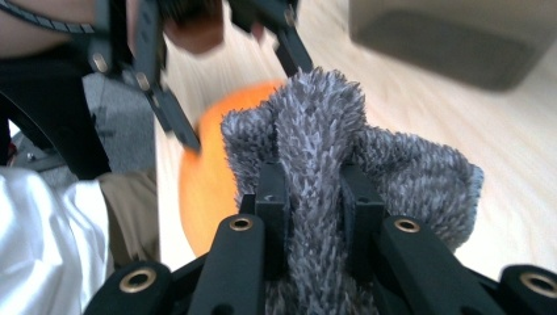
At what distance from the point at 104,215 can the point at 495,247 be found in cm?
36.5

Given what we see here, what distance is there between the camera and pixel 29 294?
0.23 meters

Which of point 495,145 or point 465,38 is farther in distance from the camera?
point 465,38

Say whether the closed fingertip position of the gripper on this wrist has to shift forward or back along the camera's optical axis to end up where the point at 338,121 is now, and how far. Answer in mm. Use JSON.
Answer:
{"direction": "back", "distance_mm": 27}

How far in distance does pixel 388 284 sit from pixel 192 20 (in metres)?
0.21

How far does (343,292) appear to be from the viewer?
72 millimetres

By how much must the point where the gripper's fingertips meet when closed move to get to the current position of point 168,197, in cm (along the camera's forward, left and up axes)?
(12.7, 10.1, -2.7)

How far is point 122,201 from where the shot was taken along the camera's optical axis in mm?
341

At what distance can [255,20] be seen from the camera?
172 mm

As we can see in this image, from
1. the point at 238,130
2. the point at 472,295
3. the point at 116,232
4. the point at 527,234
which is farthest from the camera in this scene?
the point at 116,232

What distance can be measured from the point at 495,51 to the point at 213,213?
0.955 ft

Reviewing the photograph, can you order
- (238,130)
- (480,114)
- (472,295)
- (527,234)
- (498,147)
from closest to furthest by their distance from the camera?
1. (472,295)
2. (238,130)
3. (527,234)
4. (498,147)
5. (480,114)

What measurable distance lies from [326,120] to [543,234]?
0.692 feet

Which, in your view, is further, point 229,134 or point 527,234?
point 527,234

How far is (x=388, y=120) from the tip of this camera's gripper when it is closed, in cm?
19.6

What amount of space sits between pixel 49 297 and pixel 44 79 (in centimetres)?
26.5

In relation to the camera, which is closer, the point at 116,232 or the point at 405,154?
the point at 405,154

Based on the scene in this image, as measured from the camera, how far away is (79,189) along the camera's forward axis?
0.35 m

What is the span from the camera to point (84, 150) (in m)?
0.46

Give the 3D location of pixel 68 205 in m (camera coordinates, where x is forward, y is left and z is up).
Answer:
(0.322, 0.238, -0.055)

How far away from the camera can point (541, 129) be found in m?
0.25

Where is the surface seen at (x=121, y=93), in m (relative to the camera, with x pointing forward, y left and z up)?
(1.512, 0.835, 0.338)

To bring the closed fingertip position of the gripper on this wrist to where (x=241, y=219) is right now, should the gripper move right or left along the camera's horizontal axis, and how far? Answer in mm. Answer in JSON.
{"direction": "left", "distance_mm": 18}

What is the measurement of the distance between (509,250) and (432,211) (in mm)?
155

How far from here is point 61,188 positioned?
0.36 meters

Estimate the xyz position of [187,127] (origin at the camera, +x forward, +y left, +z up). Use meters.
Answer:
(0.154, 0.049, 0.016)

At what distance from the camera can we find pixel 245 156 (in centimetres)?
9.2
